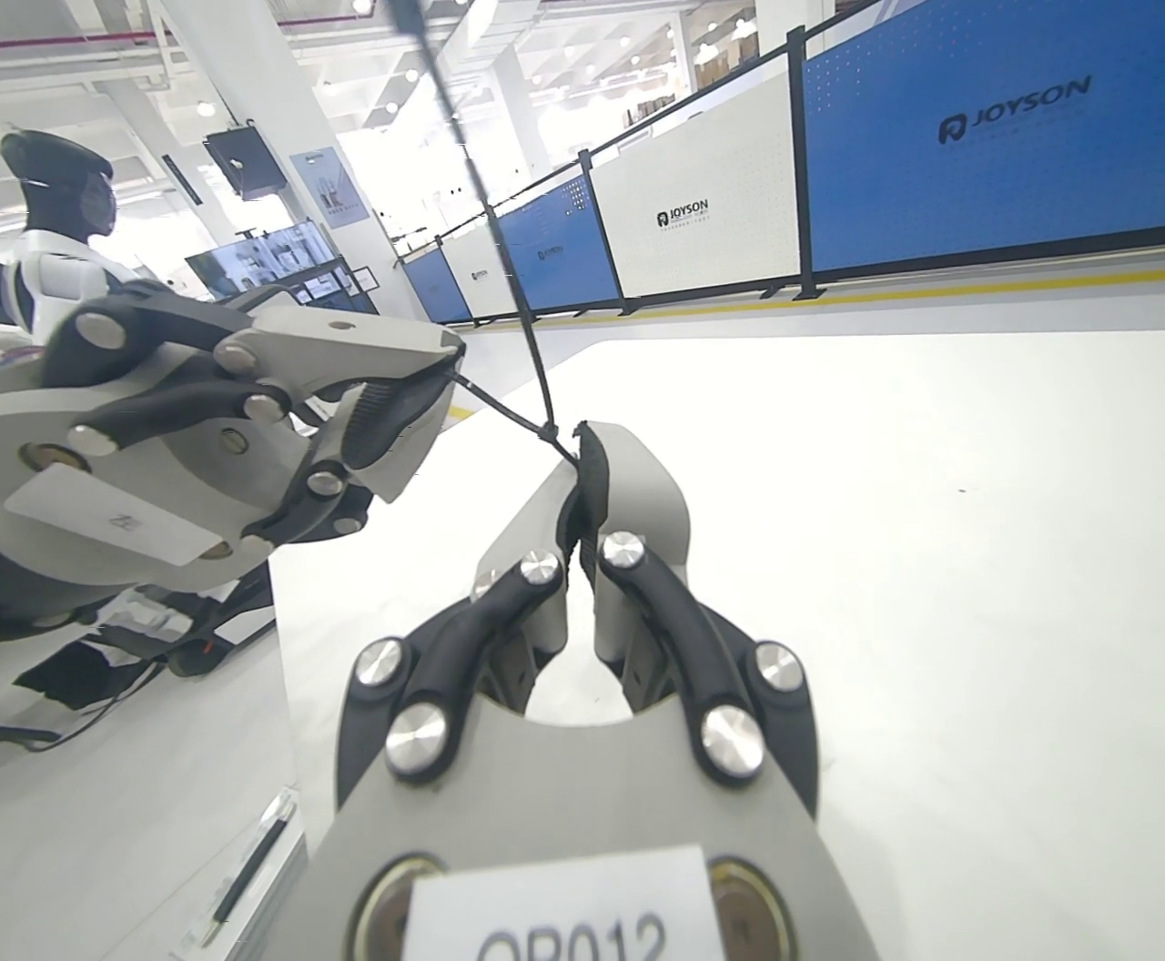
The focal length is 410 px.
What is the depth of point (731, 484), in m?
0.304
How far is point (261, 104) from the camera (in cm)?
255.5
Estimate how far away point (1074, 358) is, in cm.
28.9
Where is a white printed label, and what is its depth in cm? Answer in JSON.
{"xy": [644, 905], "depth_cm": 4.3}
